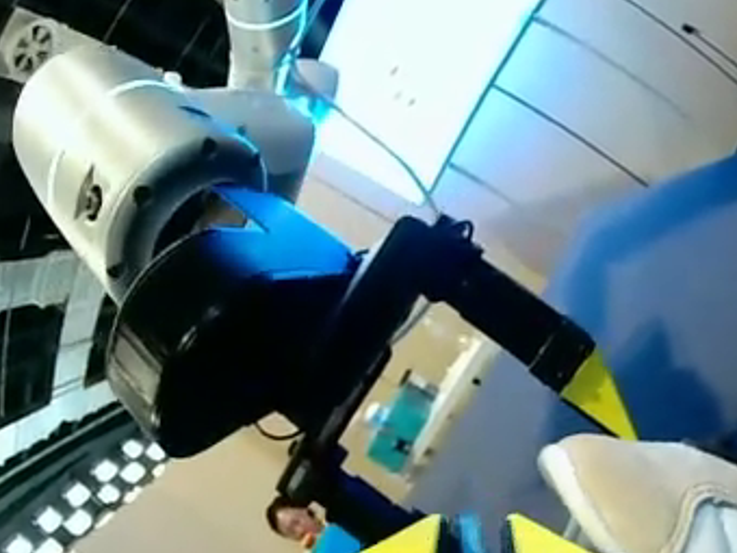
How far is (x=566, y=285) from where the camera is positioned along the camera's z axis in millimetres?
706

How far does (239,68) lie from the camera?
1.896ft

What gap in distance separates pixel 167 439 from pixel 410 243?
96 millimetres

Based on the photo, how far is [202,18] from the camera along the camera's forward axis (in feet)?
13.03

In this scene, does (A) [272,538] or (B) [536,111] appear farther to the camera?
(A) [272,538]

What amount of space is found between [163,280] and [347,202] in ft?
7.32

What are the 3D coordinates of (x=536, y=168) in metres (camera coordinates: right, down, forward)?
(0.748, -0.519, 1.979)

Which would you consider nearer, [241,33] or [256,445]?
[241,33]

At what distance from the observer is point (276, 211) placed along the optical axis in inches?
7.04

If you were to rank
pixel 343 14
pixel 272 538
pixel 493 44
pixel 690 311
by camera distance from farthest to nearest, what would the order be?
pixel 272 538 → pixel 343 14 → pixel 493 44 → pixel 690 311

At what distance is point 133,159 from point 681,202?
0.50 m

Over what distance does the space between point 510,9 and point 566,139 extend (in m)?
0.78

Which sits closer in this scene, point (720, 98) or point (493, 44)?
point (493, 44)

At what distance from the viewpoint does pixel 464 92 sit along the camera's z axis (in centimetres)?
152.3

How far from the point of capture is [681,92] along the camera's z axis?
5.595 ft

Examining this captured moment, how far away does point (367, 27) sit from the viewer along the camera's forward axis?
1.54 meters

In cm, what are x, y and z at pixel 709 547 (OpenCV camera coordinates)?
(7.2, 5.8, 6.6)

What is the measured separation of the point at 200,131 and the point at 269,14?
364mm

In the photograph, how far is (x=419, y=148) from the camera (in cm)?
167.9

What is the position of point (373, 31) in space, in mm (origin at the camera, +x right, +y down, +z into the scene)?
(-28, -910, 1539)

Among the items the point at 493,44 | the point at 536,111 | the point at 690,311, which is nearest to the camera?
the point at 690,311

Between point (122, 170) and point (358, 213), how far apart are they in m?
2.16

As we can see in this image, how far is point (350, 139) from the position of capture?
178.4 cm
